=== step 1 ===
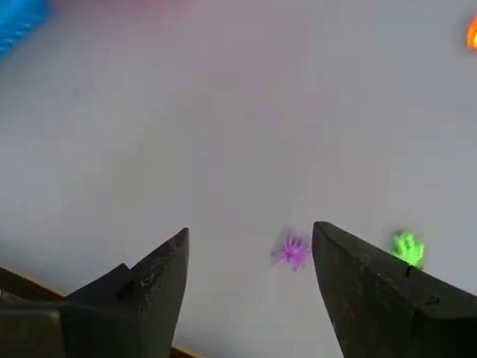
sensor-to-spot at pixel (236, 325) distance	0.264 meters
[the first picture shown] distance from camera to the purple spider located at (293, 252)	0.255 meters
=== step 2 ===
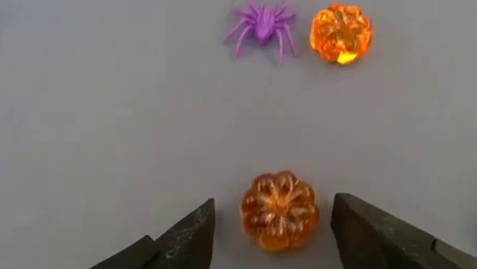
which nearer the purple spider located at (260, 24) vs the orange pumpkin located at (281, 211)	the orange pumpkin
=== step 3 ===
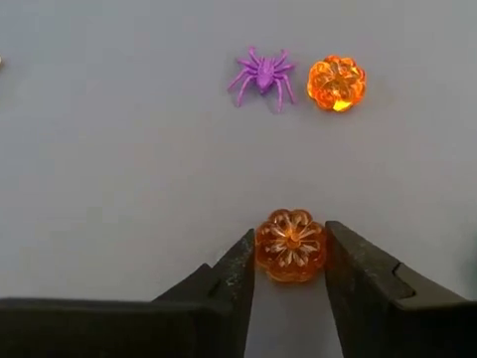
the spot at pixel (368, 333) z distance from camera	0.067 meters
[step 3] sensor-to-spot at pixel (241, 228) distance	0.111 meters
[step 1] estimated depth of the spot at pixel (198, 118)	0.223 meters
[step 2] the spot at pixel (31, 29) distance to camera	0.135 meters
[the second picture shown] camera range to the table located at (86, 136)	0.117 meters
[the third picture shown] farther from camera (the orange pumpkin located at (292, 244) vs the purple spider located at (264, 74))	the purple spider
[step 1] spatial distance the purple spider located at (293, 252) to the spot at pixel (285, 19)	0.163 meters
